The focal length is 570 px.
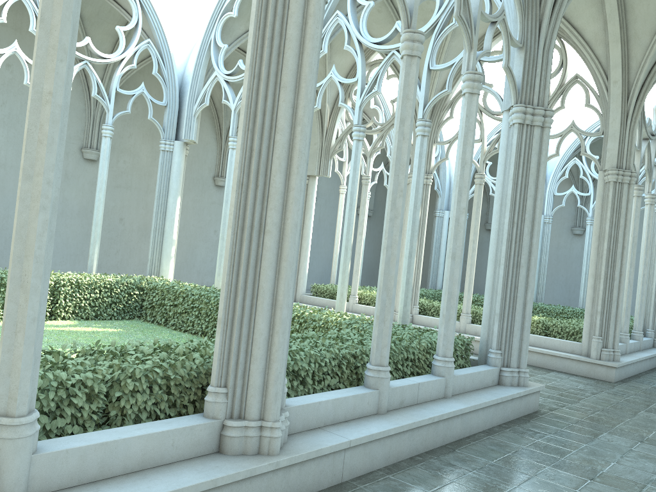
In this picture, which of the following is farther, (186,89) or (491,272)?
(186,89)

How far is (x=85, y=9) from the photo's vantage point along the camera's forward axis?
14.4 metres

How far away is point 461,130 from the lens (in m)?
6.49

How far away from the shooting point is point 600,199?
1132cm

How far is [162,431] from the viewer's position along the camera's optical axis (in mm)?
3625

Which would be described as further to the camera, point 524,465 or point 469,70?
point 469,70

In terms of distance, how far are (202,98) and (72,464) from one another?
10.5 meters

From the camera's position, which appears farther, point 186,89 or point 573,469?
point 186,89

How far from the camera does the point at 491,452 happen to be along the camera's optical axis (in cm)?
575

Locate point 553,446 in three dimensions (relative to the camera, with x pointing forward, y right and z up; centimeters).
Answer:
(617, 244, -218)

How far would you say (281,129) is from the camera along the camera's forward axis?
4070 mm

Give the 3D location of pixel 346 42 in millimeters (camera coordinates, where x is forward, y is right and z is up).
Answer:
(9954, 331, 3564)

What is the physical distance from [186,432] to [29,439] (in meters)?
1.03

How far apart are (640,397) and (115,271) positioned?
45.4 feet

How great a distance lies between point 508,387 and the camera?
7.36m

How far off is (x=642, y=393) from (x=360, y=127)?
6.72 meters

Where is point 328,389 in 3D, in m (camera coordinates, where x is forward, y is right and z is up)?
(5.53, 0.01, -1.40)

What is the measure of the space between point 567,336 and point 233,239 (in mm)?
10124

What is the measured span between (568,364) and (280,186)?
921cm

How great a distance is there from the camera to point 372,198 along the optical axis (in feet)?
84.5

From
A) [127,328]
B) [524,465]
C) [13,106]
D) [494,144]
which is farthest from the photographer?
[13,106]

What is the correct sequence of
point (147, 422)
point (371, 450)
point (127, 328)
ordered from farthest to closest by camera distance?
point (127, 328), point (371, 450), point (147, 422)

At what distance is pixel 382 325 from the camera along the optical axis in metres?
5.47
